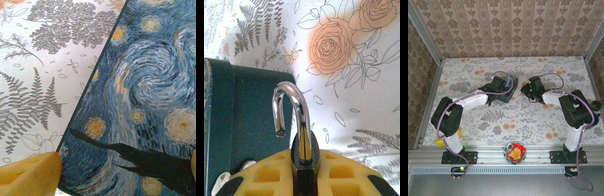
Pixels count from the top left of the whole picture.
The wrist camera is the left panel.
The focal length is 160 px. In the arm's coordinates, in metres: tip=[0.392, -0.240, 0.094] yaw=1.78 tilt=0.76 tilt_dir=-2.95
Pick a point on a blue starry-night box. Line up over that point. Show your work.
Blue starry-night box: pixel (162, 83)
Where the gripper would land: (125, 158)
Gap right in the image: about 0.025 m
Gap up in the image: about 0.046 m
Image right, in the arm's axes = (cos(yaw), sin(yaw)) = (cos(1.78), sin(1.78)) = (-0.208, 0.978)
Image up, in the arm's axes = (-sin(yaw), cos(yaw)) = (-0.978, -0.208)
Move = gap right * image right + gap up * image up = 0.025 * (-0.208, 0.978) + 0.046 * (-0.978, -0.208) = (-0.050, 0.015) m
New position = tip + move = (0.392, -0.240) + (-0.050, 0.015) = (0.342, -0.225) m
Length of the move = sqrt((-0.050)^2 + 0.015^2) = 0.052 m
Lined up before the move (within 0.02 m)? 0.052 >= 0.02, so no
